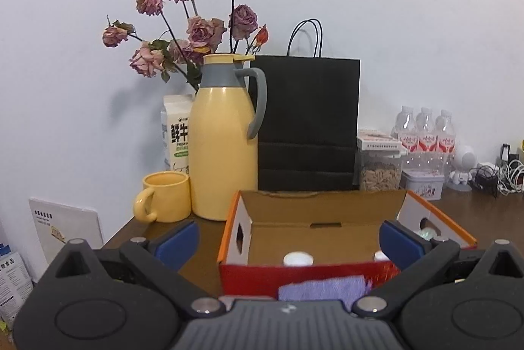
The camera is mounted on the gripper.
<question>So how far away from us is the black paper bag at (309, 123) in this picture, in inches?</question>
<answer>25.5 in</answer>
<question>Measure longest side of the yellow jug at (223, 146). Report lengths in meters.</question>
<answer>0.316 m</answer>
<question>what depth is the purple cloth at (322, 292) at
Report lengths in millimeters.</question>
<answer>255 mm</answer>
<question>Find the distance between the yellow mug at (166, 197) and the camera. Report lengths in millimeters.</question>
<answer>492 mm</answer>
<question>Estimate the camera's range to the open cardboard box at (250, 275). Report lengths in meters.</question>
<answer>0.277 m</answer>
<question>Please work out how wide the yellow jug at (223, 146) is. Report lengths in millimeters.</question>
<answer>133 mm</answer>
